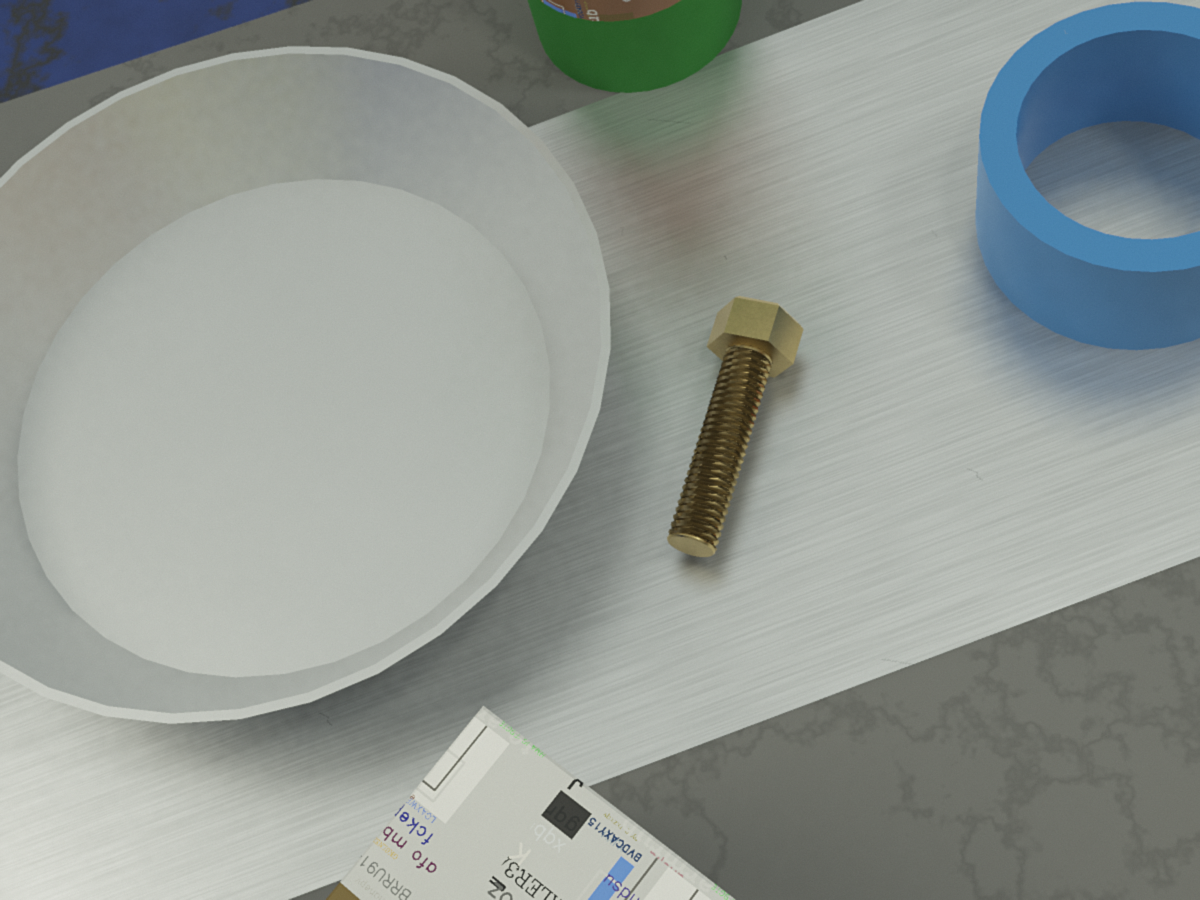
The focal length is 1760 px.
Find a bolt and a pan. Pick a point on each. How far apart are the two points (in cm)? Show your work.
Bolt: at (731, 415), depth ~ 54.7 cm
Pan: at (280, 378), depth ~ 59.7 cm
Difference across the image ~ 15.0 cm
Depth difference = 59.7 - 54.7 = 5.0 cm
Distance = sqrt(difference across the image**2 + depth difference**2) = sqrt(15.0**2 + 5.0**2) = 15.8 cm
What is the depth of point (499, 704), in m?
0.538
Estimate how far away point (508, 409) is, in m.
0.577
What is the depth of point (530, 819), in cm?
41.8
